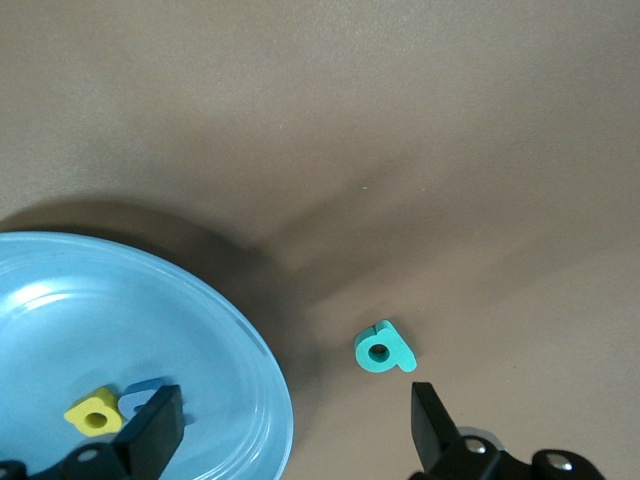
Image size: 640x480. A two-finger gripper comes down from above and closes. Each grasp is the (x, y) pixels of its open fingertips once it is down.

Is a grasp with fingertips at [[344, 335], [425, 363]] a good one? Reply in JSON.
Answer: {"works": true}

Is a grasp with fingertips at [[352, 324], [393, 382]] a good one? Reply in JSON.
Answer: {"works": true}

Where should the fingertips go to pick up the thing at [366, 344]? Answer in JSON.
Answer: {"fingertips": [[337, 363], [431, 337]]}

